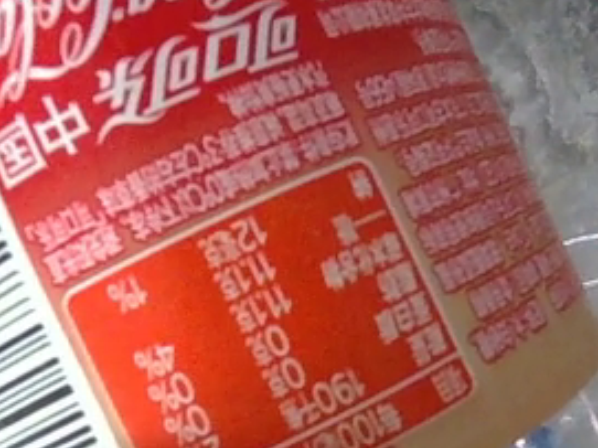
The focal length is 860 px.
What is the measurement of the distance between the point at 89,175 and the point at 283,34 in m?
0.017

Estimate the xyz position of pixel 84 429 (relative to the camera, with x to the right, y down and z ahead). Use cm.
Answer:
(-1.4, 1.4, 5.8)

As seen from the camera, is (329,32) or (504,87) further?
(504,87)

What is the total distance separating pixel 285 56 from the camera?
0.203ft

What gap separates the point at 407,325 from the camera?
0.196 feet

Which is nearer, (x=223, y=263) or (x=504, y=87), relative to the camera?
(x=223, y=263)

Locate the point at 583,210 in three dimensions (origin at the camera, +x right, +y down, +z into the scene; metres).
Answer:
(0.097, -0.005, 0.287)

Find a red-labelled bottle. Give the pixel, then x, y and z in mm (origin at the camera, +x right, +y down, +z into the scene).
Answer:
(232,215), at (-4, 0, 58)

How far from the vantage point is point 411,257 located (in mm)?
62

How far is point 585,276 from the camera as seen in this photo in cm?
28.1

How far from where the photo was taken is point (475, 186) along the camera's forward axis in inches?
2.67

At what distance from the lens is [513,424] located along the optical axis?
61 mm

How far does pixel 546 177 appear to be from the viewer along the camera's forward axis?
30.4cm

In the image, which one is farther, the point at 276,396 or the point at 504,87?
the point at 504,87

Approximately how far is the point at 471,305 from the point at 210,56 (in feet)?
0.083

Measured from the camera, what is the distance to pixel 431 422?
59 mm

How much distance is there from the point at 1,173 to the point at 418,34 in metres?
0.033
